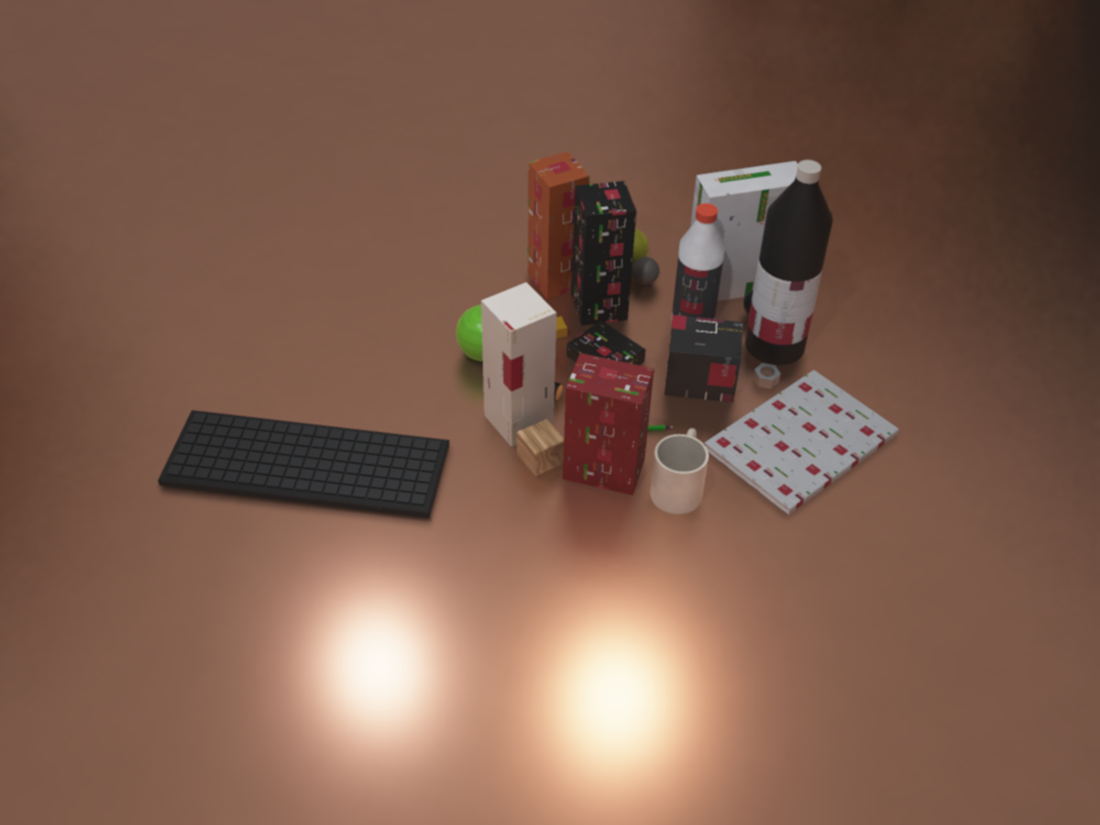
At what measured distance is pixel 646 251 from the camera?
6.433 feet

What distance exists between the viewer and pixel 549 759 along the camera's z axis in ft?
4.53

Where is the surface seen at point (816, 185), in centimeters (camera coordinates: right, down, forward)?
(34.6, -29.5, 164.8)

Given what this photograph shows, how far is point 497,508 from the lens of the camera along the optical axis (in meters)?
1.63

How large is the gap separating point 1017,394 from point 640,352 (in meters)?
0.54

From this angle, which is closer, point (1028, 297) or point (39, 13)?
point (1028, 297)

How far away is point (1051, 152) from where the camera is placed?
2.23 metres

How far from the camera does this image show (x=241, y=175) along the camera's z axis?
2138 millimetres

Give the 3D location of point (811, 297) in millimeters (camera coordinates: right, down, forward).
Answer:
(362, -159, 1756)

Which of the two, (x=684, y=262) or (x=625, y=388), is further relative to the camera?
(x=684, y=262)

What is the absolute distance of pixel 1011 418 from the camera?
1.76 m

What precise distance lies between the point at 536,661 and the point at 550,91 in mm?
1240

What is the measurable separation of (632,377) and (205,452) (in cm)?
57.4

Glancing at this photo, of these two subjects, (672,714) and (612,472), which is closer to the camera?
(672,714)

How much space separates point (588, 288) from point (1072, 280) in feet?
2.54

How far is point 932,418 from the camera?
176.0cm

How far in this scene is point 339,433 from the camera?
1698 millimetres

